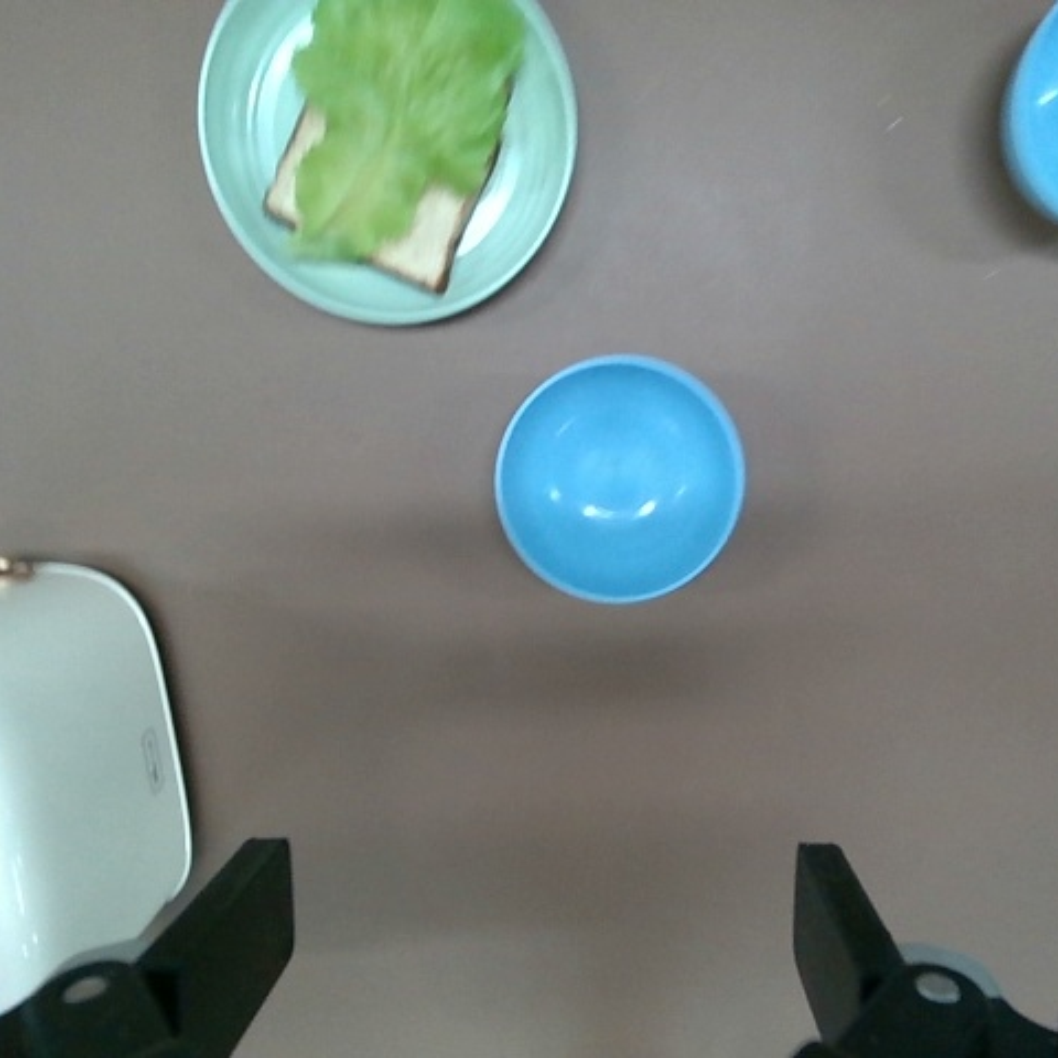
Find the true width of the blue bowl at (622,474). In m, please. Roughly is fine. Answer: 0.14 metres
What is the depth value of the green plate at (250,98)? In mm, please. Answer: 456 millimetres
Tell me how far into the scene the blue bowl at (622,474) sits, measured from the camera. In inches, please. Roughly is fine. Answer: 20 inches
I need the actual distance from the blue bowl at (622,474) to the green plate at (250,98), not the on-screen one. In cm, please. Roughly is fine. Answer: 29 centimetres
